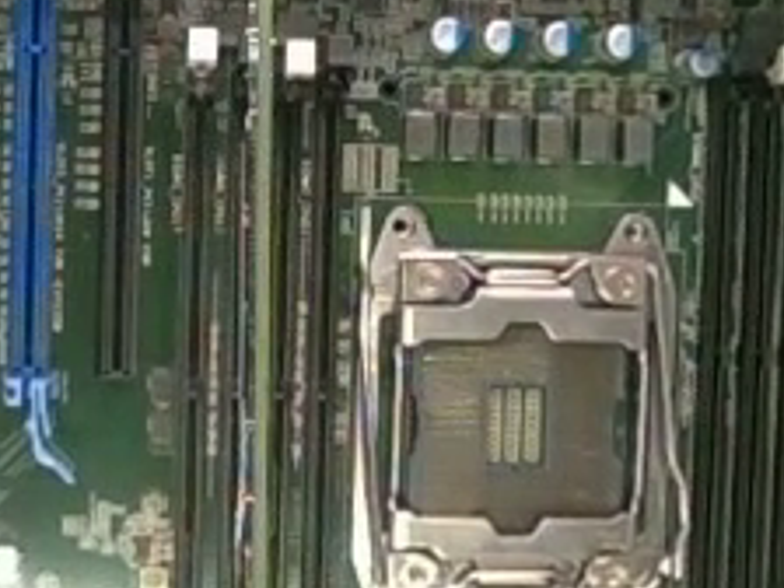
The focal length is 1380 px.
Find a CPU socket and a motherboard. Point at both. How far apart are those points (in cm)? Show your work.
CPU socket: pixel (519, 474), depth ≈ 33.1 cm
Motherboard: pixel (106, 232), depth ≈ 32.6 cm
Difference across the image ≈ 11.4 cm
Depth difference = 33.1 − 32.6 = 0.5 cm
Straight-line distance = √(difference across the image² + depth difference²) = √(11.4² + 0.5²) = 11.4 cm
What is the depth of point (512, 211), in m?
0.331
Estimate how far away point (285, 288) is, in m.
0.328
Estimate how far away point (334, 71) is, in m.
0.313
